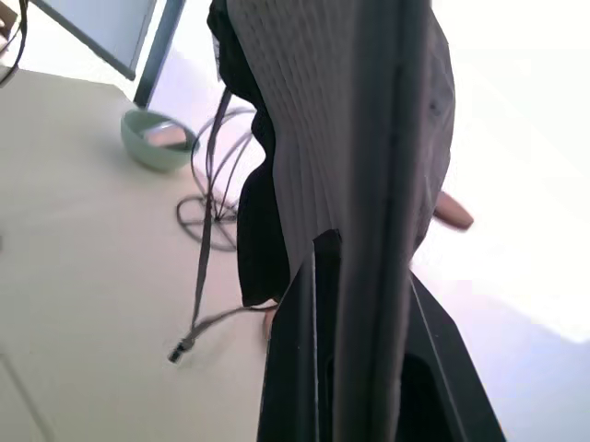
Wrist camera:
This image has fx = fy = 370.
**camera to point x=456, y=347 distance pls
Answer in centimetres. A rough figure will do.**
Around 6 cm.

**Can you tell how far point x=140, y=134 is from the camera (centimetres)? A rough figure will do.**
Looks like 62 cm.

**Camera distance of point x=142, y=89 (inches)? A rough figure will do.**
Roughly 32 in from the viewpoint.

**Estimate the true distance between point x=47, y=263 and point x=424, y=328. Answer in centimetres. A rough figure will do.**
Straight line: 42 cm.

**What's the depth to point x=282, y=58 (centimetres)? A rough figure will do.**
About 12 cm from the camera.

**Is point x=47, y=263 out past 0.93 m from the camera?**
no

